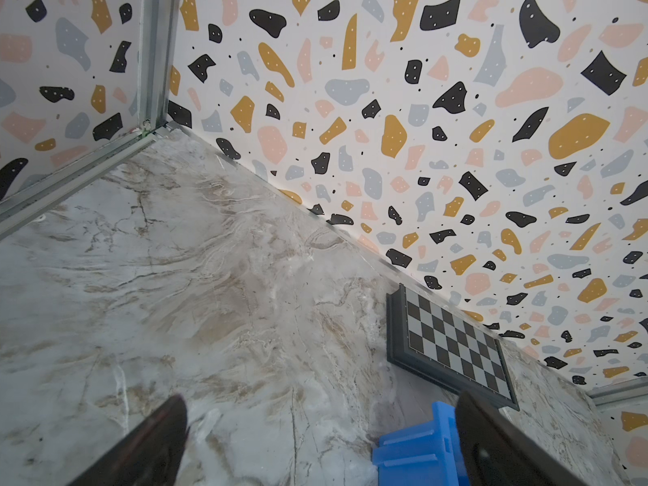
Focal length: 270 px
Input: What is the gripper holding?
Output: The gripper doesn't appear to be holding anything.
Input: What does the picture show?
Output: A marble-patterned surface holds a checkered board and a blue plastic object, with terrazzo-patterned walls behind and dark gripper fingers at the bottom edge.
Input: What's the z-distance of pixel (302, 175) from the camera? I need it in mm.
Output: 512 mm.
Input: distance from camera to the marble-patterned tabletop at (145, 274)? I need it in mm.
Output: 303 mm.
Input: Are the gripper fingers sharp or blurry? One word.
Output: Blurry
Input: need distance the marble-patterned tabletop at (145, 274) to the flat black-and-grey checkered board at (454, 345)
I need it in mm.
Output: 467 mm.
